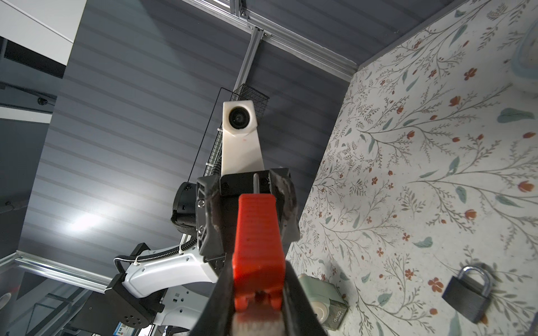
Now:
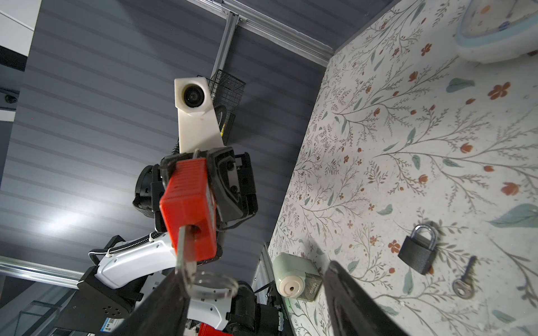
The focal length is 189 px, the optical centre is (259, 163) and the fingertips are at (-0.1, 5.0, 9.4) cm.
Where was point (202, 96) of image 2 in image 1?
[247, 118]
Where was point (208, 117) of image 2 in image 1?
[251, 137]
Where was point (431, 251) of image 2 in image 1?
[484, 298]
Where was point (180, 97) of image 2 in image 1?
[227, 119]
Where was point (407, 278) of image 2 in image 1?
[453, 323]
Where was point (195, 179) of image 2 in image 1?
[270, 231]
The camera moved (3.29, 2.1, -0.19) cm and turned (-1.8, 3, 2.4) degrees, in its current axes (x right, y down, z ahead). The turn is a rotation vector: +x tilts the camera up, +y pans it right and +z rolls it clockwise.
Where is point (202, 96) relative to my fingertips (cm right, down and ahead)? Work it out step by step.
Same point in image 1: (247, 118)
Lens distortion: small
Without the rotation = (247, 118) rotated by (1.8, -3, -2.4) degrees = (235, 112)
Shift in x = 235 − 202 = 33 px
Pixels from centre = 235 − 259 = -24 px
Depth = (focal length × move right − pixels from centre × move ahead) ÷ shift = (189 × 3.29 − (-24) × (-0.19)) ÷ 33 = (621.81 − 4.56) ÷ 33 = 617.25 ÷ 33 = 18.7 cm
Right of the camera ≈ -5.7 cm
Down from the camera ≈ -6.3 cm
From the fingertips = (right, down, depth) − fingertips = (-5.7, -6.3, 18.7) − (-0.1, 5.0, 9.4) = (-5.6, -11.3, 9.3) cm
Would closing now pinch that exact spot? no
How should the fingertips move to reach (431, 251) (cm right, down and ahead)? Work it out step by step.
Same point in image 1: (484, 298)
Lens distortion: small
Without the rotation = (484, 298) rotated by (1.8, -3, -2.4) degrees = (462, 273)
Shift in x = 462 − 431 = 31 px
Pixels from centre = 462 − 259 = 203 px
Depth = (focal length × move right − pixels from centre × move ahead) ÷ shift = (189 × 3.29 − 203 × (-0.19)) ÷ 31 = (621.81 − (-38.57)) ÷ 31 = 660.38 ÷ 31 = 21.3 cm
Right of the camera ≈ 19.5 cm
Down from the camera ≈ 9.3 cm
From the fingertips = (right, down, depth) − fingertips = (19.5, 9.3, 21.3) − (-0.1, 5.0, 9.4) = (19.6, 4.3, 11.9) cm
Would closing now pinch that exact spot? no
